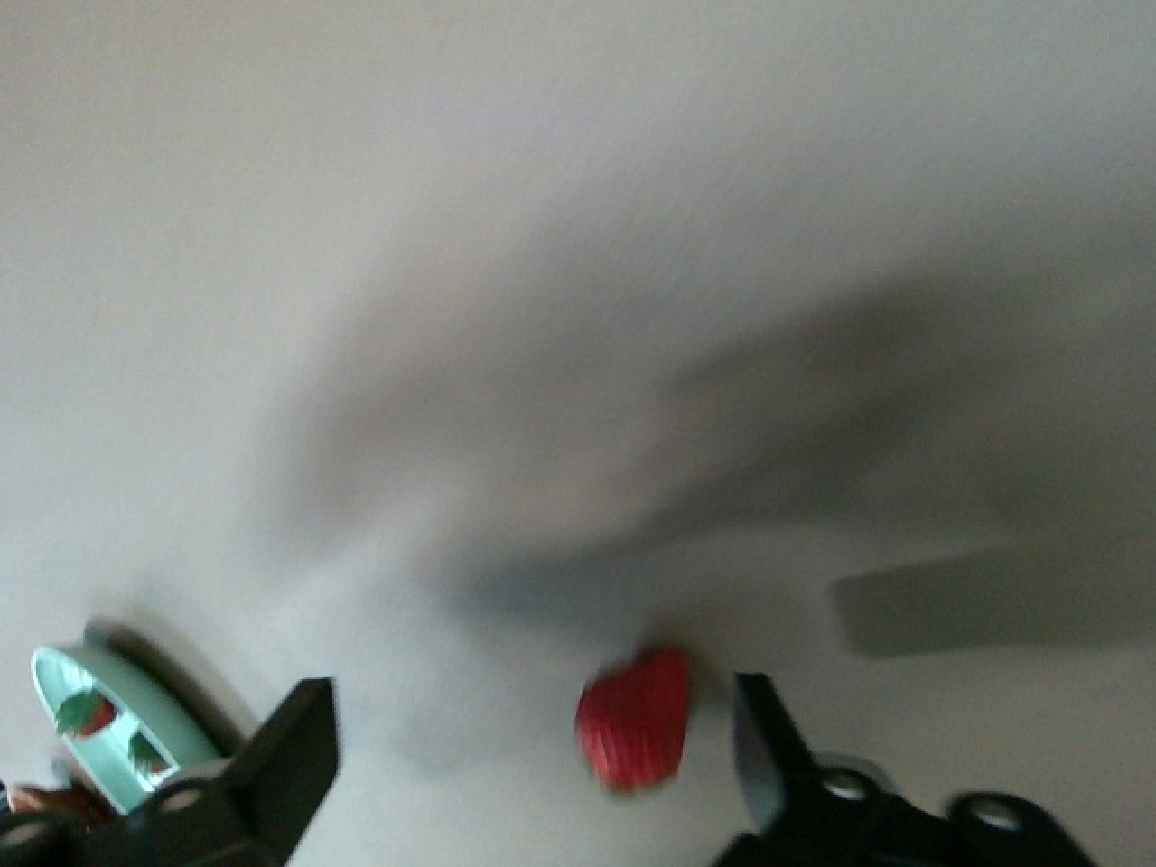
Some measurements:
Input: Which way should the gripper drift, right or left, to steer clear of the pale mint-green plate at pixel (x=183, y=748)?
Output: right
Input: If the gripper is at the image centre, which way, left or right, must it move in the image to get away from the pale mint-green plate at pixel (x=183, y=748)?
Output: right
